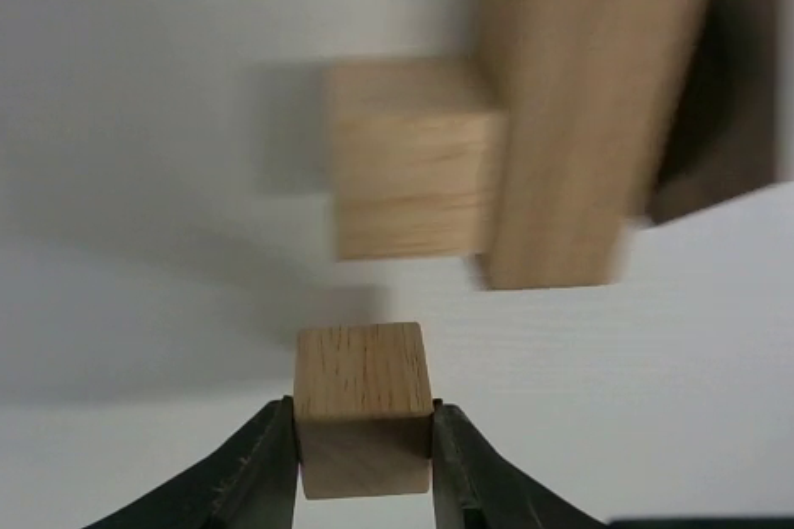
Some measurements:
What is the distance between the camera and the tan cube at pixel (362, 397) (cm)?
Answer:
13.7 centimetres.
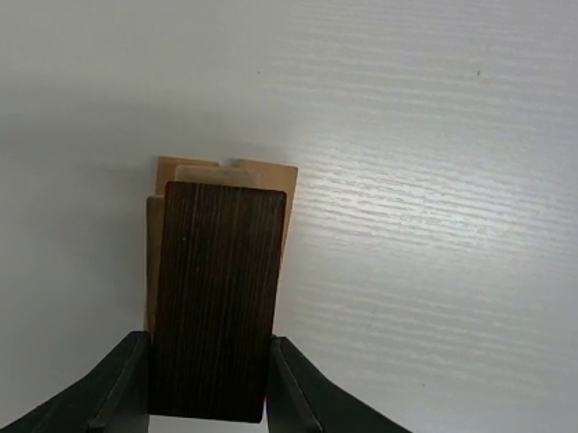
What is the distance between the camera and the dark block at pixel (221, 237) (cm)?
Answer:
13.2 centimetres.
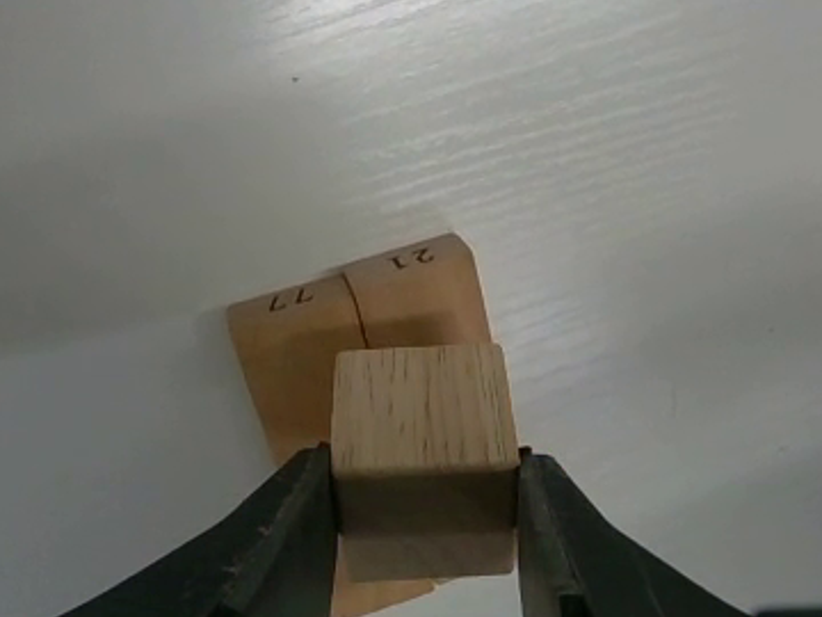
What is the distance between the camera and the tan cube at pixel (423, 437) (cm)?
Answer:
13.8 centimetres.
